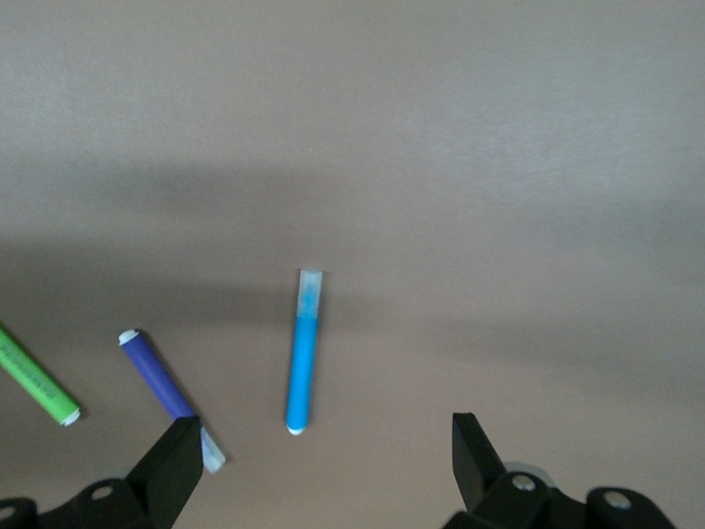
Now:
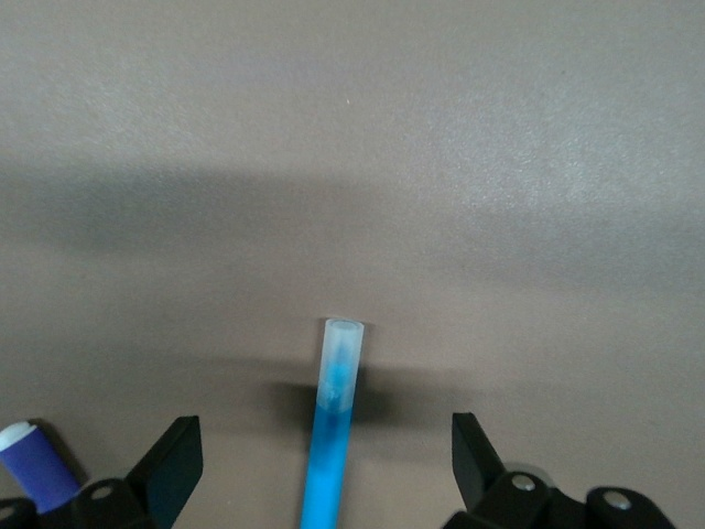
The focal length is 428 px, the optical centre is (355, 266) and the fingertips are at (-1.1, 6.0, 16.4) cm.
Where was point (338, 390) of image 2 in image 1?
[308, 308]
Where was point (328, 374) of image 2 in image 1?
[303, 300]
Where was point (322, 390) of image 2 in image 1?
[299, 309]
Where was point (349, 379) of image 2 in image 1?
[314, 303]
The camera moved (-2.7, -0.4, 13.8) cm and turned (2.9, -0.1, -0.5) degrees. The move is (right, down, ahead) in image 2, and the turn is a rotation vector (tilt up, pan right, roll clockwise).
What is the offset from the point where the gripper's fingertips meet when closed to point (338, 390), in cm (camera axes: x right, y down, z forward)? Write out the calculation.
Match in image 1: (308, 308)
Lens distortion: small
With the camera's turn undone = (308, 308) rotated by (-2.9, 0.1, 0.5) degrees = (308, 330)
Shift in y = 330 - 390 = -60 px
Pixels from centre = 330 - 266 = 64 px
Depth = (focal length * move down - pixels from centre * move ahead) / shift = (428 * (-0.4) - 64 * 13.8) / (-60) = (-171.2 - 883.2) / (-60) = -1054.4 / (-60) = 17.6 cm
Right of the camera = (x - centre x) * depth / focal length = (338 - 355) * 17.6 / 428 = -0.7 cm
Down from the camera = (y - centre y) * depth / focal length = (390 - 266) * 17.6 / 428 = 5.1 cm
Offset = (right, down, depth) - fingertips = (-0.7, 5.1, 17.6) - (-1.1, 6.0, 16.4) = (0.4, -0.9, 1.2) cm
Would closing now pinch that exact spot? maybe
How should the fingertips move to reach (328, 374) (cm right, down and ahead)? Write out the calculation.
Match in image 1: (303, 300)
Lens distortion: small
With the camera's turn undone = (303, 300) rotated by (-2.9, 0.1, 0.5) degrees = (303, 321)
Shift in y = 321 - 374 = -53 px
Pixels from centre = 321 - 266 = 55 px
Depth = (focal length * move down - pixels from centre * move ahead) / shift = (428 * (-0.4) - 55 * 13.8) / (-53) = (-171.2 - 759) / (-53) = -930.2 / (-53) = 17.6 cm
Right of the camera = (x - centre x) * depth / focal length = (328 - 355) * 17.6 / 428 = -1.1 cm
Down from the camera = (y - centre y) * depth / focal length = (374 - 266) * 17.6 / 428 = 4.4 cm
Offset = (right, down, depth) - fingertips = (-1.1, 4.4, 17.6) - (-1.1, 6.0, 16.4) = (0.0, -1.6, 1.2) cm
Would closing now pinch that exact spot? maybe
